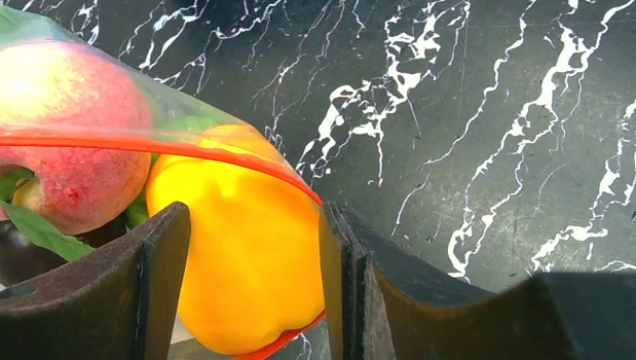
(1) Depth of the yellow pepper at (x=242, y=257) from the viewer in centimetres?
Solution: 15.7 centimetres
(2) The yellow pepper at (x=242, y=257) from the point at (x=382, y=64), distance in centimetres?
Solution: 25.9 centimetres
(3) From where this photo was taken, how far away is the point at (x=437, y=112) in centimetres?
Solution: 35.1 centimetres
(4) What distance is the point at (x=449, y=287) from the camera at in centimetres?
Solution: 7.9 centimetres
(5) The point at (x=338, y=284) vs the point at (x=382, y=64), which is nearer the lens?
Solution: the point at (x=338, y=284)
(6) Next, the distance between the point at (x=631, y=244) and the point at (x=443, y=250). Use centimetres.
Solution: 11.4 centimetres
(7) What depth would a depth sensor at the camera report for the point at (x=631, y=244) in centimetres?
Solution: 30.3 centimetres
